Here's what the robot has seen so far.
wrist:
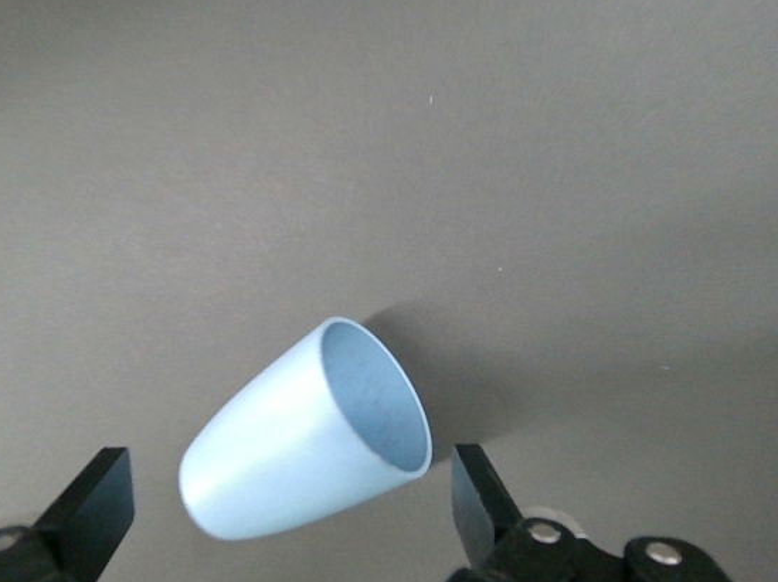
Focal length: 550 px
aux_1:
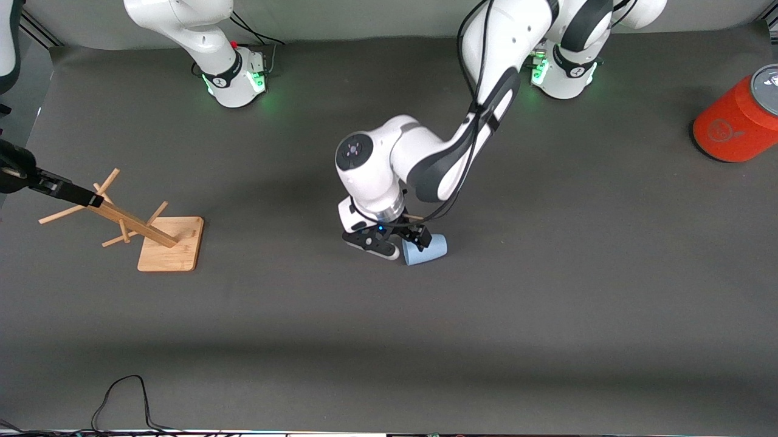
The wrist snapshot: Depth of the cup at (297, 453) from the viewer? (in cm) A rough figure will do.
20
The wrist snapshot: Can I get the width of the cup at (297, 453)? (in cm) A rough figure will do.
6
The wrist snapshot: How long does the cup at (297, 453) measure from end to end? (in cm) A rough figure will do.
11
